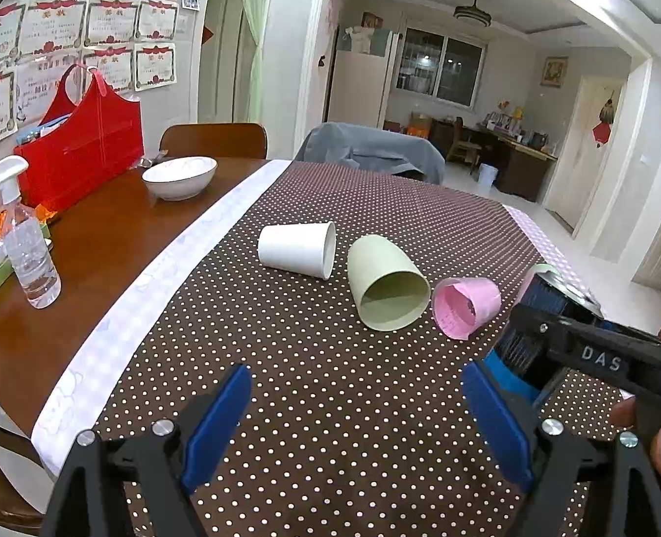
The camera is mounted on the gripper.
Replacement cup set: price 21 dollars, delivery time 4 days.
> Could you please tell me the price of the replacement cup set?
The replacement cup set costs 21 dollars.
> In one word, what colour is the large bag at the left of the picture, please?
Red
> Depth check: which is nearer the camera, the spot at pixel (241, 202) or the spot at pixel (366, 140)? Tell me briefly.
Should be the spot at pixel (241, 202).
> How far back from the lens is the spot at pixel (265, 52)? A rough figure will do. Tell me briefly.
About 1874 millimetres from the camera.
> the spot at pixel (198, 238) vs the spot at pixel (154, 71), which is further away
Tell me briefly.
The spot at pixel (154, 71) is the farther one.
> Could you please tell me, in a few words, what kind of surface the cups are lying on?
A table with a patterned cloth
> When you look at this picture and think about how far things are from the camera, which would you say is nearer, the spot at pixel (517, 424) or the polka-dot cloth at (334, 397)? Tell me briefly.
Looks like the spot at pixel (517, 424).
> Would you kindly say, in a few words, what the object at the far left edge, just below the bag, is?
A clear pump bottle
